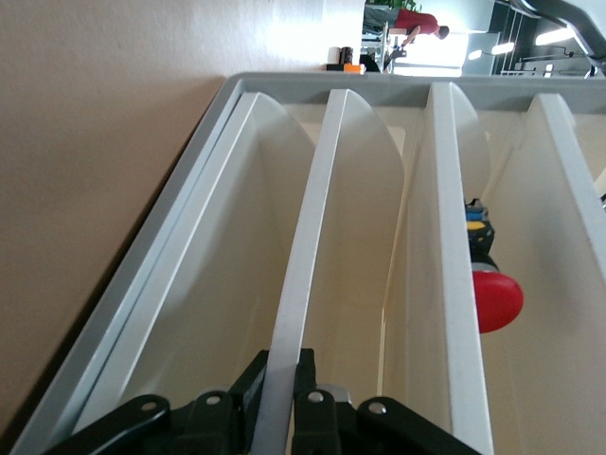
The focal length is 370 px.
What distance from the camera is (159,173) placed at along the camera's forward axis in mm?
203

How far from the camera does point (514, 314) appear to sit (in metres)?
0.17

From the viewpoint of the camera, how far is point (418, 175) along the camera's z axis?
25.3 cm

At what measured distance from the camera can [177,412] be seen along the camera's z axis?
0.11 meters

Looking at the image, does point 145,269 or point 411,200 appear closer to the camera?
point 145,269

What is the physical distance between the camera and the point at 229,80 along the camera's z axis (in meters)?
0.27

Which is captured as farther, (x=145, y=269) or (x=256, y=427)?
(x=145, y=269)

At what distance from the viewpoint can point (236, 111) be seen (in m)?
0.25

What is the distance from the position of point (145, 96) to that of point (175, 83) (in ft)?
0.10

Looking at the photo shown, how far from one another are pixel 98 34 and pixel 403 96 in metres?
0.19

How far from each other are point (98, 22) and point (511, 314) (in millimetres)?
218

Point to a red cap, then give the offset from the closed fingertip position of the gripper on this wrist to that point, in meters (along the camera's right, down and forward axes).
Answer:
(497, 301), offset (0.098, -0.030, 0.002)

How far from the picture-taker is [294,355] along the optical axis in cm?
13.8

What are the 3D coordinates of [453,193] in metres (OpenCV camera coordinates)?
(0.071, -0.018, 0.176)

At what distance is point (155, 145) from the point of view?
0.641ft

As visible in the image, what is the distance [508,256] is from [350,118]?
0.14 m

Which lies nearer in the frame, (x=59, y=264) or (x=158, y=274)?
(x=59, y=264)

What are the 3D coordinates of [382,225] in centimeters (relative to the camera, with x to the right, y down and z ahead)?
(6.8, -0.6, 32.8)
